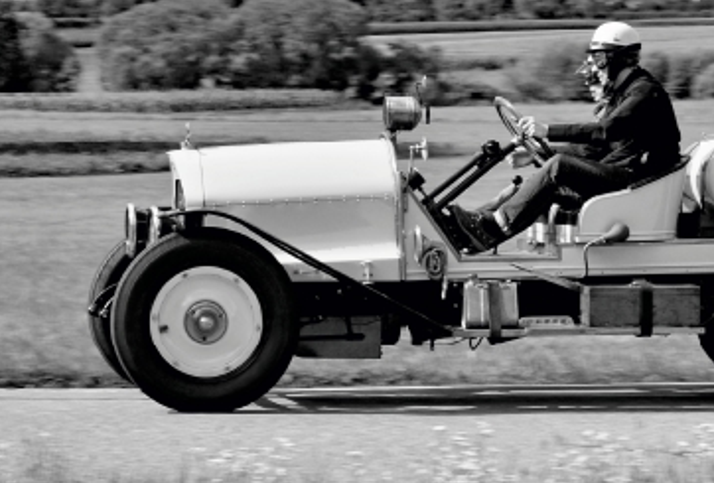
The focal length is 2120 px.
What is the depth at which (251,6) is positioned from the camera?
3680 centimetres

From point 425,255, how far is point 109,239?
1707cm

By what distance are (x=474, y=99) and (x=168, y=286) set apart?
7.32m

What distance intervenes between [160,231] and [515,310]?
1.66 metres

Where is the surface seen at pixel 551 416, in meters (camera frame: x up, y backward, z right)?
(-0.77, -9.31, 0.85)

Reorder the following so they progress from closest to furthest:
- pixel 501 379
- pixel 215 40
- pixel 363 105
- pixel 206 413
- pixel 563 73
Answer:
1. pixel 206 413
2. pixel 501 379
3. pixel 563 73
4. pixel 363 105
5. pixel 215 40

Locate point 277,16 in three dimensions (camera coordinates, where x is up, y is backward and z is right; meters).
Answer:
(3.79, -35.84, -1.34)

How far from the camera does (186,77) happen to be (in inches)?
1487

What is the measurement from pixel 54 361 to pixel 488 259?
2.98 metres

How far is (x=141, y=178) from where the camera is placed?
37.2m

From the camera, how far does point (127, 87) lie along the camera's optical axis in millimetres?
37791

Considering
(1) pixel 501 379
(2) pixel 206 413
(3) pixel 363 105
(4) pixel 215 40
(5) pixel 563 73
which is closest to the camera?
(2) pixel 206 413

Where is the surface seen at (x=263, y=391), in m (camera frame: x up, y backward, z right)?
(-0.66, -9.39, -0.41)

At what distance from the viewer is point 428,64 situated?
29.4 m

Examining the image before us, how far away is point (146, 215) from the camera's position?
9847 mm

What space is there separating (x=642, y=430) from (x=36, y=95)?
3398cm

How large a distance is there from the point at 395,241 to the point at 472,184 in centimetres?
55

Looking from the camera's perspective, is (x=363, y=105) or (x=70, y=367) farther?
(x=363, y=105)

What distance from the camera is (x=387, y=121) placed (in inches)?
381

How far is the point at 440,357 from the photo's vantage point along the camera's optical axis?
1227cm

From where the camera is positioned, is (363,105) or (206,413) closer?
(206,413)

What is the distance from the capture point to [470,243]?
968 cm

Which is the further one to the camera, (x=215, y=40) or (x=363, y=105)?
(x=215, y=40)
